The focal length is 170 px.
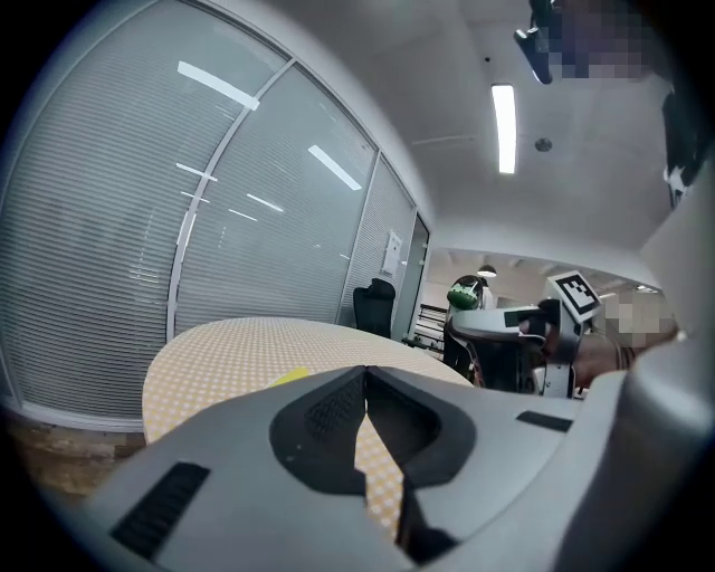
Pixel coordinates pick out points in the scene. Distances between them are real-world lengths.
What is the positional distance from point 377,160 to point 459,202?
216.5 cm

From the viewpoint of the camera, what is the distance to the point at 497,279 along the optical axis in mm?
3339

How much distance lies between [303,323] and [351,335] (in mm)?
259

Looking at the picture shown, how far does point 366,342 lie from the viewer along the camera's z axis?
78.4 cm

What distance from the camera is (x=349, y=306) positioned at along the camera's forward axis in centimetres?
142.7

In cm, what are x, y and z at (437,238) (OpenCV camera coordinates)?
(143.3, -83.9, 284.2)

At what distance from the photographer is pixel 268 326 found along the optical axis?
66.5cm

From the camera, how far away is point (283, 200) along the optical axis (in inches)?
32.81

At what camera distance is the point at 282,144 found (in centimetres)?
73.1

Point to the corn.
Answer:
(293, 377)

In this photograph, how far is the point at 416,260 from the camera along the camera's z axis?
2.719 metres

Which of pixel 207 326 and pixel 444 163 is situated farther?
pixel 444 163

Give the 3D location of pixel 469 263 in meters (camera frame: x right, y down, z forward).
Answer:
(2.261, -0.439, 3.053)

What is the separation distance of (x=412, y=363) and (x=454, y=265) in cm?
321.4

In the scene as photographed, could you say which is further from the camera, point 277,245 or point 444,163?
point 444,163

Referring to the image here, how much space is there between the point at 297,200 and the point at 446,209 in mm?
2895

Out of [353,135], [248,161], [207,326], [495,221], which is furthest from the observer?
[495,221]

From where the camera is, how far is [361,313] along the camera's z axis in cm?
127.3
